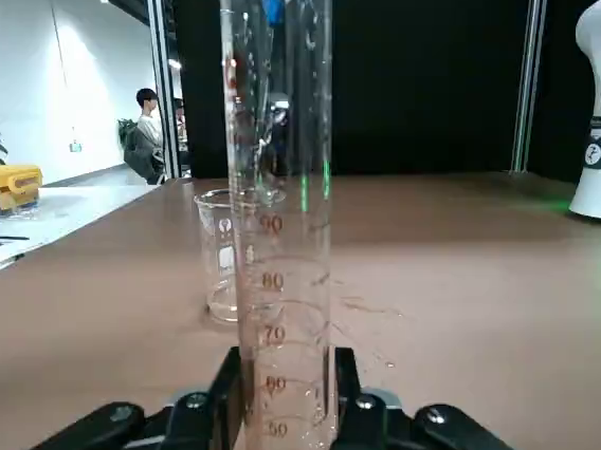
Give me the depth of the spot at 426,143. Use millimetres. 1346
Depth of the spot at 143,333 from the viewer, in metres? 0.388
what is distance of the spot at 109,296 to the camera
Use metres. 0.473
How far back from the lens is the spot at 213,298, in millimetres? 414
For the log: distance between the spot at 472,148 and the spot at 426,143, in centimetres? 15.7
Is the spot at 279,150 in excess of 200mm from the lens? No.
